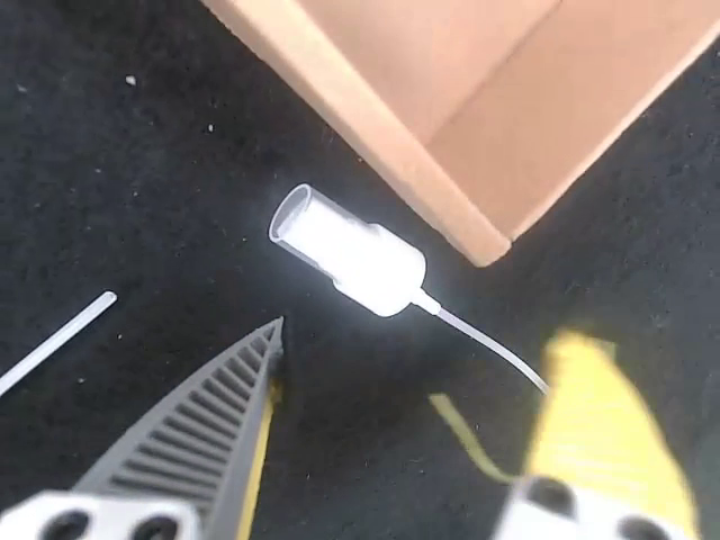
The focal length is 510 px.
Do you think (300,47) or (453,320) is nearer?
(300,47)

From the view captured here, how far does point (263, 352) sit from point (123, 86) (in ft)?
0.23

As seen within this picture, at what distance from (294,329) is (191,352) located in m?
0.03

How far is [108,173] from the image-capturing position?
12.8 centimetres

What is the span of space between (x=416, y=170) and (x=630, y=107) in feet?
0.18

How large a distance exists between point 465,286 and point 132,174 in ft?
0.37

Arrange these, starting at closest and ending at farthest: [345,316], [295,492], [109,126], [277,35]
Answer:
[277,35]
[109,126]
[345,316]
[295,492]

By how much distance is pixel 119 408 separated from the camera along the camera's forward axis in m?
0.15

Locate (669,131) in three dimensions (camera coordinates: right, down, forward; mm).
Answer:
(116, -48, 184)

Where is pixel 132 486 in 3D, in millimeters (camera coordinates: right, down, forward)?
(-33, 34, 78)

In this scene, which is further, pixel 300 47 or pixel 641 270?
pixel 641 270

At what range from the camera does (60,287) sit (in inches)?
5.30

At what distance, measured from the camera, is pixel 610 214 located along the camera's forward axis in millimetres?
190

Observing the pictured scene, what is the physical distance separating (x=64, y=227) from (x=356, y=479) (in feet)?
0.45

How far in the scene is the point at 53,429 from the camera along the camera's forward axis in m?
0.15

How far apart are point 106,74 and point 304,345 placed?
0.10 meters

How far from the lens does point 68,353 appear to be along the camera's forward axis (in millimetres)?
142

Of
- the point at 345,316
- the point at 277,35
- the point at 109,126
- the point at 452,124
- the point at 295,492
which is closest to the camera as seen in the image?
the point at 277,35

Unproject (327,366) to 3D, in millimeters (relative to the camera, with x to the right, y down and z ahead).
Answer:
(-6, 35, 174)

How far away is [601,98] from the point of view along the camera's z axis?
11.8 centimetres

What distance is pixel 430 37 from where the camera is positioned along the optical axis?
0.14 m

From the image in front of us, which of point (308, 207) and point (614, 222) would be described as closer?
point (308, 207)

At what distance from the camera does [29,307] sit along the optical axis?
0.439 feet
